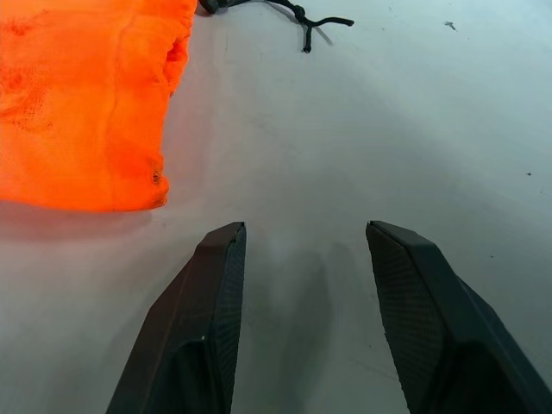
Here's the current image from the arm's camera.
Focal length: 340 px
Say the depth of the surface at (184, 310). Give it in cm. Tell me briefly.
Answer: From where the picture was taken, the surface at (184, 310) is about 6.5 cm away.
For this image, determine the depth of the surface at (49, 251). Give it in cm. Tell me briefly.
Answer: The range from the camera to the surface at (49, 251) is 10.1 cm.
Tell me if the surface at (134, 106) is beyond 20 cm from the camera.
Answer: No.
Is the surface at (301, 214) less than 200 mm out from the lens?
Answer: Yes.
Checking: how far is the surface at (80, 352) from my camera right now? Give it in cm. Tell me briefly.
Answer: Looking through the camera, the surface at (80, 352) is about 8.9 cm away.
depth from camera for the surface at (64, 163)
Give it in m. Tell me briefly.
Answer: From the viewpoint of this photo, the surface at (64, 163) is 0.099 m away.
